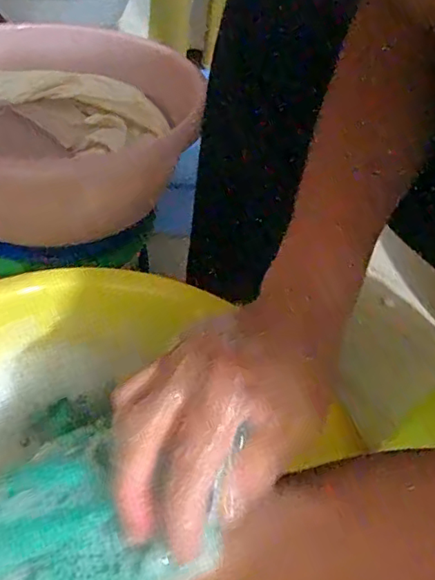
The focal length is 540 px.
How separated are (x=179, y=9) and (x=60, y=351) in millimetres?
1086

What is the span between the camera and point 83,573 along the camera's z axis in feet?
0.883

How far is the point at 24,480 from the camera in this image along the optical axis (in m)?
0.285

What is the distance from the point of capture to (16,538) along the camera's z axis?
0.272 m

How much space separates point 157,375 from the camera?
0.272 metres

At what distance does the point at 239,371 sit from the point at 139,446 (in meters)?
0.056

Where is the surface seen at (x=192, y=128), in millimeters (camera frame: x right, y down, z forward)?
(-27, -168, 536)

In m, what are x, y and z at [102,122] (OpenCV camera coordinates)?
(-0.145, -0.211, 0.642)

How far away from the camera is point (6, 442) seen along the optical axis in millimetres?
409

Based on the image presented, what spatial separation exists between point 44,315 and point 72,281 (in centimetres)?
3.5

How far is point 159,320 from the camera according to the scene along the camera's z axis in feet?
1.480

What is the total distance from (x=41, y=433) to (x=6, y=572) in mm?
153

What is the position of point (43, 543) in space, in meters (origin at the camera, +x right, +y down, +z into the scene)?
(-0.085, 0.119, 0.270)

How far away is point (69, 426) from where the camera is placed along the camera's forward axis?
427 millimetres

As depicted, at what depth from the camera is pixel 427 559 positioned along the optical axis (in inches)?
9.55

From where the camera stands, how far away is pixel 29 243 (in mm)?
573
